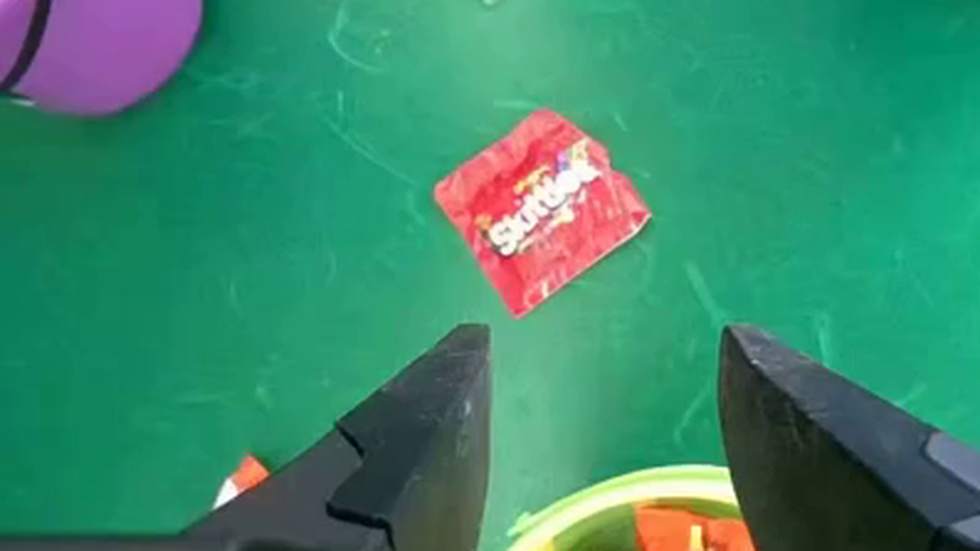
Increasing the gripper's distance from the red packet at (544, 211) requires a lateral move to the right.
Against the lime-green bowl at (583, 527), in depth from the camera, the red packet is farther.
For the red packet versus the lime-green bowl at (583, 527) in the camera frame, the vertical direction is up.
